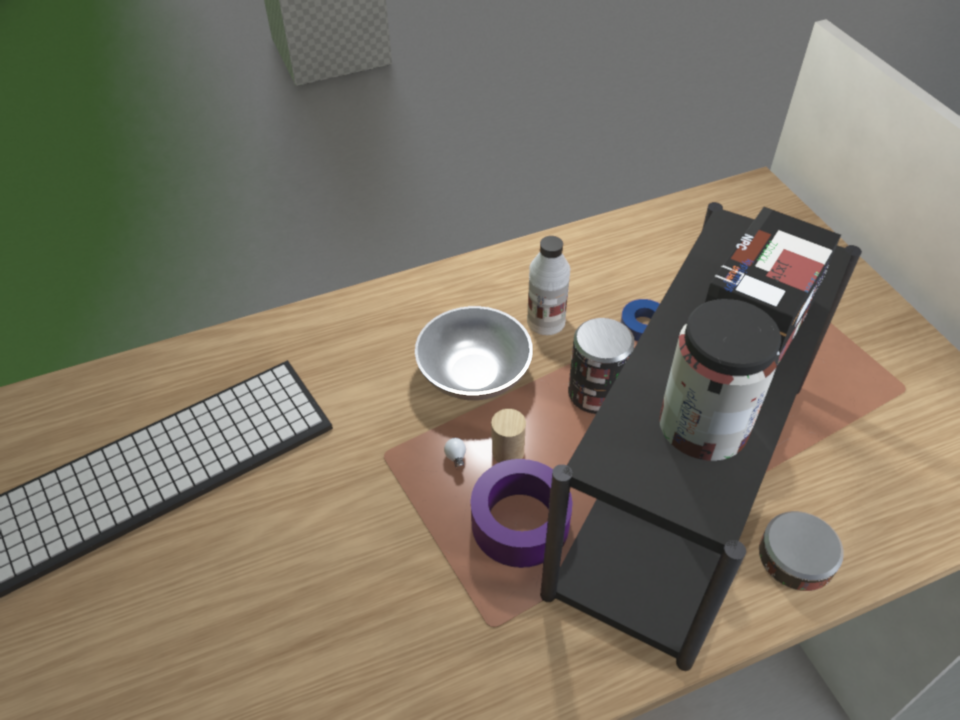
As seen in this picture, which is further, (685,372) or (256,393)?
(256,393)

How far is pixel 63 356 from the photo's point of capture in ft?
7.995

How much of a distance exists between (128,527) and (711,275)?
0.718m

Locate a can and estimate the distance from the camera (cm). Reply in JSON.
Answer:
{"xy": [597, 361], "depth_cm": 102.0}

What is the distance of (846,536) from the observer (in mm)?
986

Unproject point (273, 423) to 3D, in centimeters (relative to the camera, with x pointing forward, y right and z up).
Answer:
(107.8, -26.1, -8.0)

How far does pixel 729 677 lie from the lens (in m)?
1.825

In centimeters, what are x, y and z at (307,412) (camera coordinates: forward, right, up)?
(108.9, -22.0, -6.7)

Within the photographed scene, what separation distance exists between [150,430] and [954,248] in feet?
3.556

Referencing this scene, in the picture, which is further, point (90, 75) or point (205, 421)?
point (90, 75)

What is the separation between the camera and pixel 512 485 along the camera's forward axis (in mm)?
1006

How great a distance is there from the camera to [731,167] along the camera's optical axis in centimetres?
297.9

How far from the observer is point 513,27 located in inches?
142.59

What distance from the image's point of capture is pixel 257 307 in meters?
2.557

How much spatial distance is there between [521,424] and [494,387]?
0.120 metres

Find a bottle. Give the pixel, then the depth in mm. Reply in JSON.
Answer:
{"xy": [548, 288], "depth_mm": 1125}

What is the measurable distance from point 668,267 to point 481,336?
1.047 ft

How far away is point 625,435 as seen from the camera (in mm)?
780
